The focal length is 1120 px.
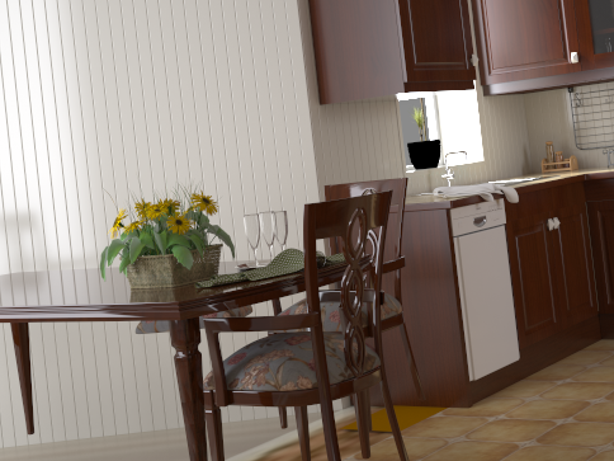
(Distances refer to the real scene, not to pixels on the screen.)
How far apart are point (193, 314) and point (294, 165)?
2.14 meters

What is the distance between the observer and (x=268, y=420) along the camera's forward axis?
4.74m

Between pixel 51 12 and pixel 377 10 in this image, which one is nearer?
pixel 377 10

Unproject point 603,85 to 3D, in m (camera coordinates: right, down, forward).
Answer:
(1.57, -0.76, 5.80)

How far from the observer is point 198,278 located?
9.80 feet

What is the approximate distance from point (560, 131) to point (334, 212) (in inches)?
144

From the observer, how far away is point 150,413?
4854mm

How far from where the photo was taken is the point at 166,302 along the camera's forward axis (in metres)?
2.62

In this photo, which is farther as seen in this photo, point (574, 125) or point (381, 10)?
point (574, 125)

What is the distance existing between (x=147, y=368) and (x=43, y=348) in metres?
0.44

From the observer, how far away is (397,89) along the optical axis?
4470 mm

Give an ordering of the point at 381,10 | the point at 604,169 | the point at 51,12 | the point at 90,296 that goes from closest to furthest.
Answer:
the point at 90,296
the point at 381,10
the point at 51,12
the point at 604,169

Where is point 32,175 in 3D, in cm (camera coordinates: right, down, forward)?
(-114, -24, 484)

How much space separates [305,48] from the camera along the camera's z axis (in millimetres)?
4669

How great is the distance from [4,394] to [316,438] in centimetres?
142

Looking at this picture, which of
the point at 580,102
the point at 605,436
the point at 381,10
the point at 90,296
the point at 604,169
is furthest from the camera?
the point at 580,102

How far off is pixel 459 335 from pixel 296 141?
1050 millimetres

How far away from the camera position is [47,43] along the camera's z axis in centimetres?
479

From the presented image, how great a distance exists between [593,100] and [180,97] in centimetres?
234

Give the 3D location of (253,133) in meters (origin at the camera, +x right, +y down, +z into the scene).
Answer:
(-0.22, -0.40, 4.71)

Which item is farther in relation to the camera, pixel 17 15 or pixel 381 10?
pixel 17 15

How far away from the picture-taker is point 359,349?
277 centimetres

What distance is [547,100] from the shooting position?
19.8ft
